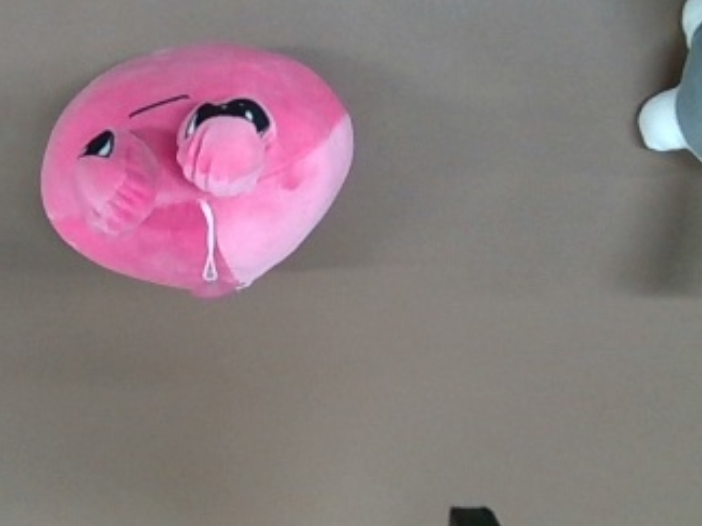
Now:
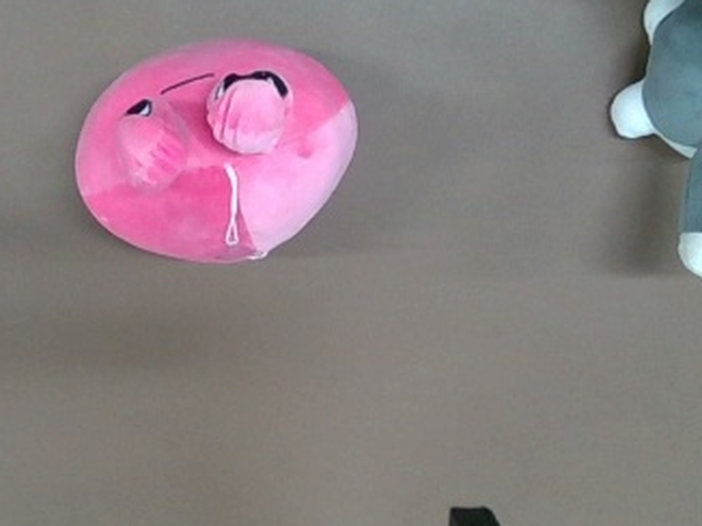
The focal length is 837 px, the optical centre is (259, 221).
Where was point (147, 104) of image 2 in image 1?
[109, 139]
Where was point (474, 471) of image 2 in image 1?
[474, 492]
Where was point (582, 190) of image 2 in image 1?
[602, 205]
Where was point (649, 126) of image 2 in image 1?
[681, 141]
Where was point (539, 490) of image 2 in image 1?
[542, 512]
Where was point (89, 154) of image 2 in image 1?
[54, 175]
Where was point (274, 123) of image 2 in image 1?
[251, 166]
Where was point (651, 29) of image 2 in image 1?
[690, 30]
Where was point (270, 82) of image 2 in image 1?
[247, 118]
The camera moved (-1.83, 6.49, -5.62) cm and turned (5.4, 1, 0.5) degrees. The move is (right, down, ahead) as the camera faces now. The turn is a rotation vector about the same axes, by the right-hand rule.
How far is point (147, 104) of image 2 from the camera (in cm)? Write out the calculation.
In image 1: (109, 139)
Lens distortion: small
Without the rotation = (109, 139) rotated by (-5.4, -1, -0.5) degrees = (94, 219)
Parallax in y = 219 - 104 = 115 px
Pixels from centre = 219 - 221 = -2 px
Depth = (focal length * move down - pixels from centre * move ahead) / parallax = (837 * 6.49 - (-2) * (-5.62)) / 115 = (5432.13 - 11.24) / 115 = 5420.89 / 115 = 47.1 cm
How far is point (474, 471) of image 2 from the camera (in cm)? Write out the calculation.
In image 1: (474, 492)
Lens distortion: small
Without the rotation = (474, 492) rotated by (-5.4, -1, -0.5) degrees = (469, 579)
Parallax in y = 579 - 471 = 108 px
Pixels from centre = 579 - 221 = 358 px
Depth = (focal length * move down - pixels from centre * move ahead) / parallax = (837 * 6.49 - 358 * (-5.62)) / 108 = (5432.13 - (-2011.96)) / 108 = 7444.09 / 108 = 68.9 cm
